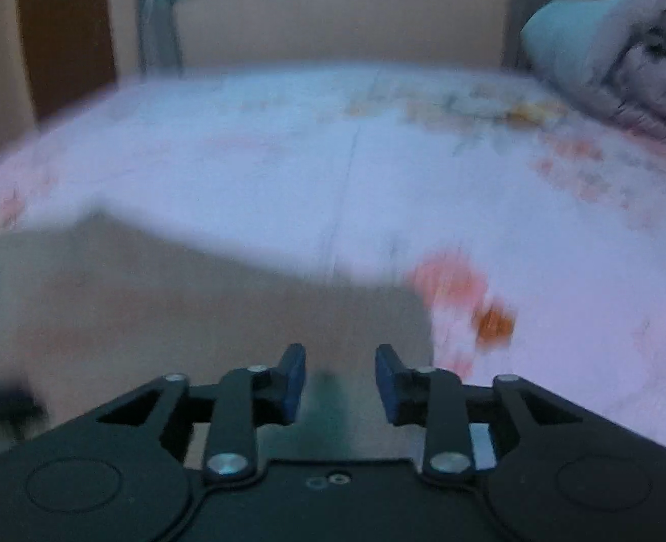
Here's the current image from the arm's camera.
Between the pants @ (x=198, y=306) and point (x=585, y=437), the distance is 192 mm.
Between point (x=444, y=307) and point (x=400, y=401), the distance is 131 mm.
Between point (x=475, y=8) and point (x=44, y=172), the distance is 1645 mm.
